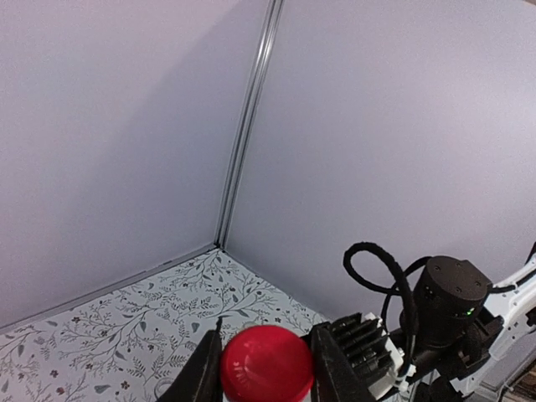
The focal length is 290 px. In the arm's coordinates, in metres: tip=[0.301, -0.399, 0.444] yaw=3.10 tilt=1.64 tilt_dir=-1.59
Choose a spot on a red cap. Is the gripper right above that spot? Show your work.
Red cap: pixel (266, 362)
Where the gripper would land: (266, 341)
Error right in the image ≈ 0.000 m
Error up in the image ≈ -0.013 m
Image right, in the arm's axes = (cos(yaw), sin(yaw)) = (cos(3.10), sin(3.10)) = (-0.999, 0.042)
Image up, in the arm's axes = (-sin(yaw), cos(yaw)) = (-0.042, -0.999)
Move = error right * image right + error up * image up = 0.000 * (-0.999, 0.042) + (-0.013) * (-0.042, -0.999) = (0.001, 0.013) m
New position = tip + move = (0.301, -0.399) + (0.001, 0.013) = (0.302, -0.386) m
Distance to move = sqrt(0.001^2 + 0.013^2) = 0.013 m
Lined up (within 0.02 m)? 0.013 < 0.02, so yes
